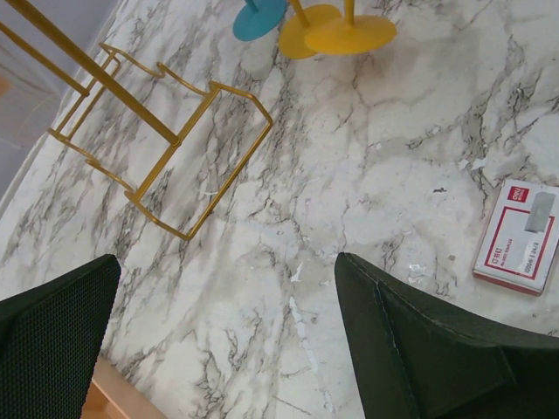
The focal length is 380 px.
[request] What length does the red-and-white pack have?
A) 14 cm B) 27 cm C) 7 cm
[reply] C
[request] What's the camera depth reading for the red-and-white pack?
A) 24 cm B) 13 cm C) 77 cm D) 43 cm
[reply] A
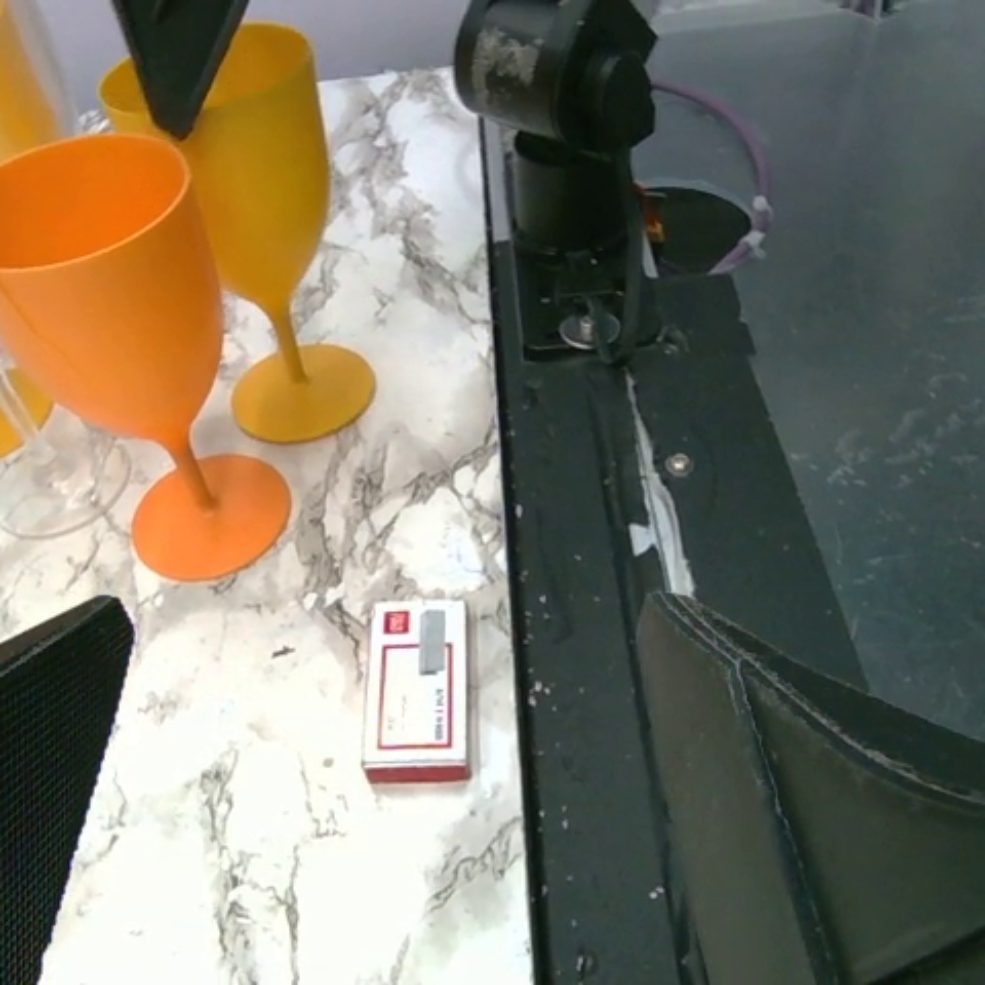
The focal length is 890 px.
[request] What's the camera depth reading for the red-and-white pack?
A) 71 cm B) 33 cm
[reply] B
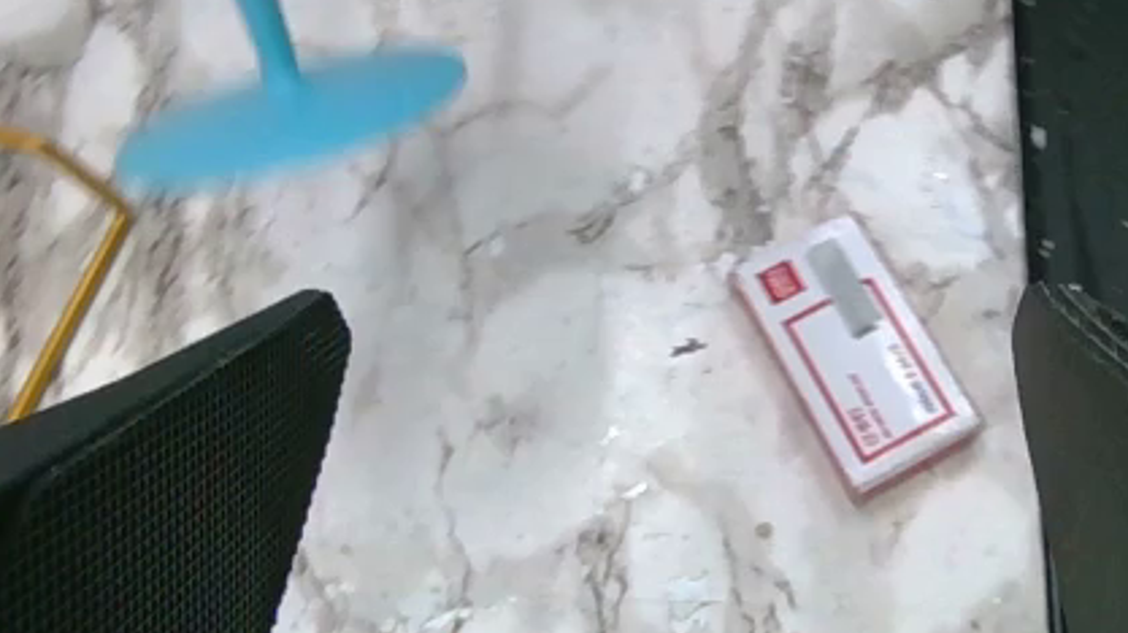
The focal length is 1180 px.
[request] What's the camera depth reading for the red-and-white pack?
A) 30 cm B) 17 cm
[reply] A
